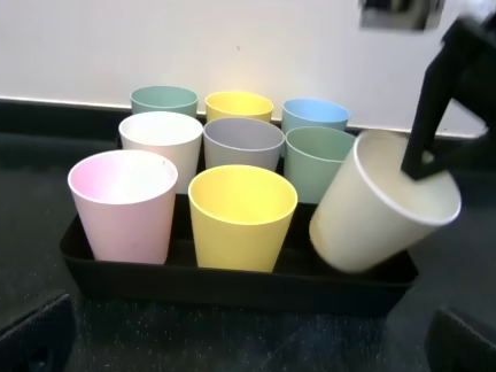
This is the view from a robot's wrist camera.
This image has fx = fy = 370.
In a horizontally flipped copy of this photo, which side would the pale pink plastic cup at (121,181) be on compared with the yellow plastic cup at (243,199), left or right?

right

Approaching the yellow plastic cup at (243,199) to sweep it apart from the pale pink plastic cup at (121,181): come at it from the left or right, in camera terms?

left

